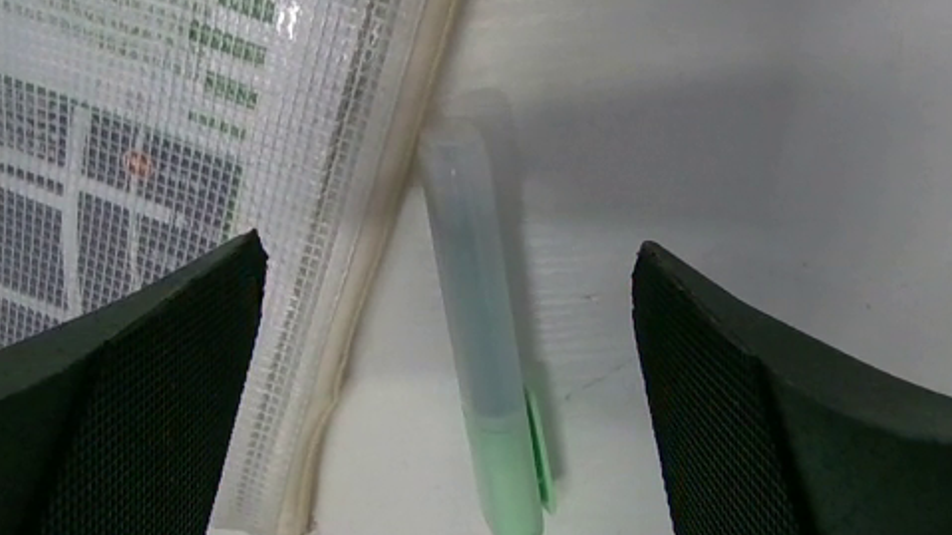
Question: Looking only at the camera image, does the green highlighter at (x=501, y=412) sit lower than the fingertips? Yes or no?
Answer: Yes

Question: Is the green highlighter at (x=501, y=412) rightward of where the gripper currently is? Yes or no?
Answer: Yes

